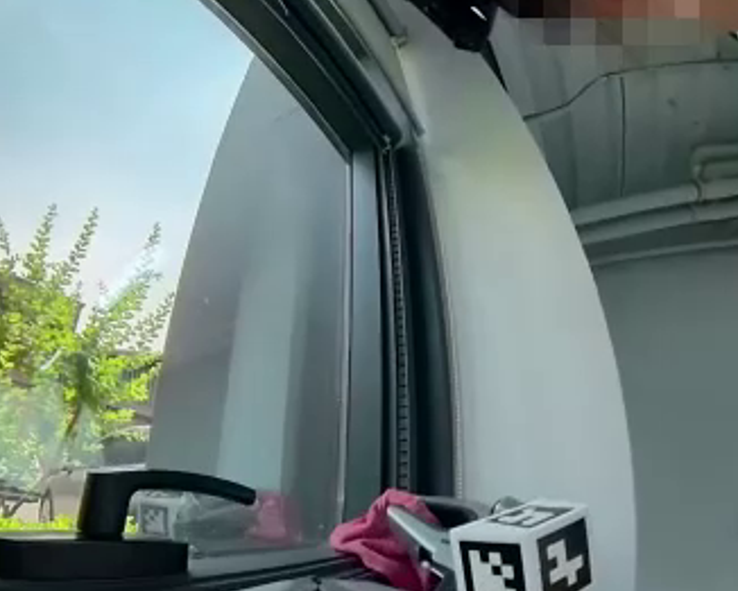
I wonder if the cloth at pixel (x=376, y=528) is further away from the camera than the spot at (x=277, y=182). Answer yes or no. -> no
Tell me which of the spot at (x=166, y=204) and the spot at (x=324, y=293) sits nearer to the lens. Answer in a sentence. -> That's the spot at (x=166, y=204).
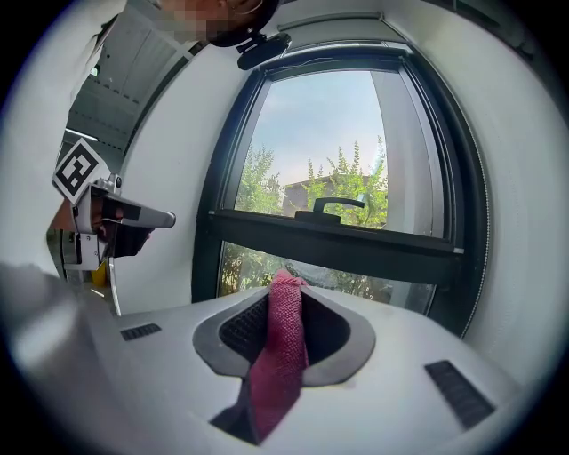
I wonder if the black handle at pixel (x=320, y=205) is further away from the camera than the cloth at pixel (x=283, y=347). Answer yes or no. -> yes
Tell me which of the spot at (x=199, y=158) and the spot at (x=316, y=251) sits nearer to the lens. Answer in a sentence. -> That's the spot at (x=316, y=251).
